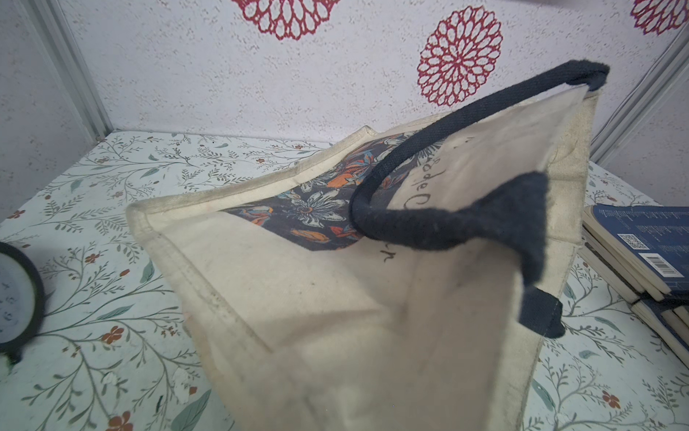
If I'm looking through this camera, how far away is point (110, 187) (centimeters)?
34.1 cm.
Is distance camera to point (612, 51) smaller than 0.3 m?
Nope.
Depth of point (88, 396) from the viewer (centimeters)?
18.2 cm.
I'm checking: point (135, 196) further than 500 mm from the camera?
Nope.
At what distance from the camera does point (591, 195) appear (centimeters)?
52.5 cm.
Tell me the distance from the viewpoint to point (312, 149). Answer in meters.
0.506 m.
